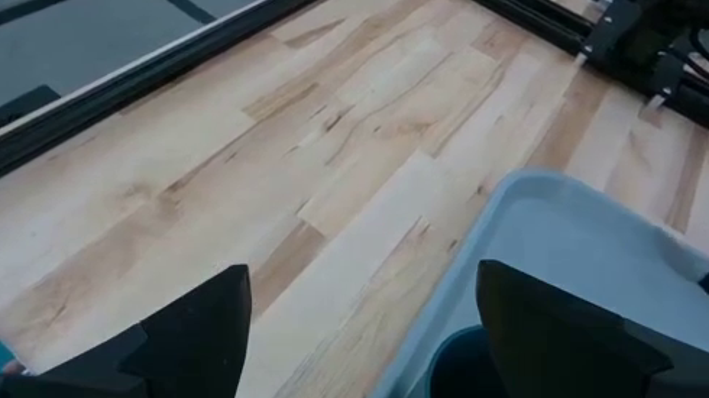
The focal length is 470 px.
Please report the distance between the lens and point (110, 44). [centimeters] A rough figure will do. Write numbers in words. one hundred eighty-one centimetres
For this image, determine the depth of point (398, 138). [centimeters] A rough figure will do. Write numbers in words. fifty centimetres
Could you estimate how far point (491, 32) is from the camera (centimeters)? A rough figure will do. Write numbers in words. sixty-eight centimetres
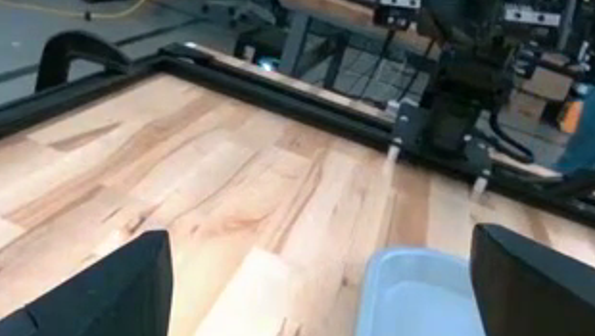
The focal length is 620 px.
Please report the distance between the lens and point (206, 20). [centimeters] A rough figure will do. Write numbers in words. five hundred fifteen centimetres
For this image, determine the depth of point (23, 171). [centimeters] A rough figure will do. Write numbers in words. forty-eight centimetres
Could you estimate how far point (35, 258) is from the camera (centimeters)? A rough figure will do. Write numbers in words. thirty-nine centimetres
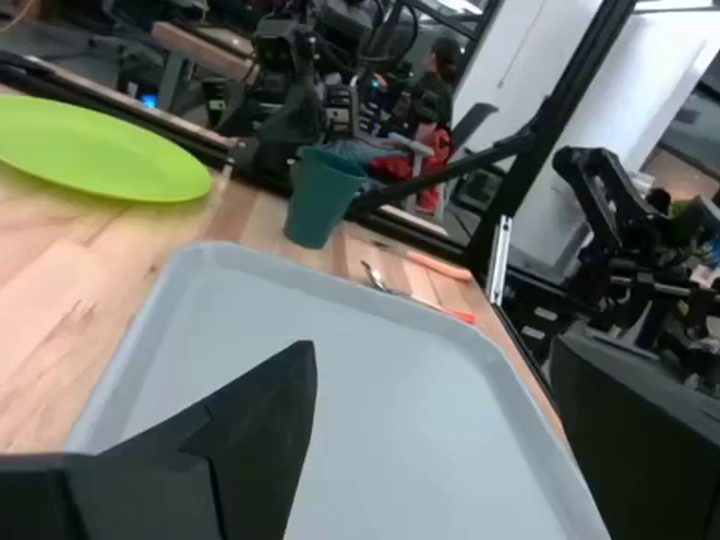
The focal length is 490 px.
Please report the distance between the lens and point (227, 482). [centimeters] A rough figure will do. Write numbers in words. six centimetres
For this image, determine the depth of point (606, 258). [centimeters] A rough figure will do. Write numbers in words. eighty-nine centimetres
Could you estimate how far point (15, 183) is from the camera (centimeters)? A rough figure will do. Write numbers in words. forty-seven centimetres
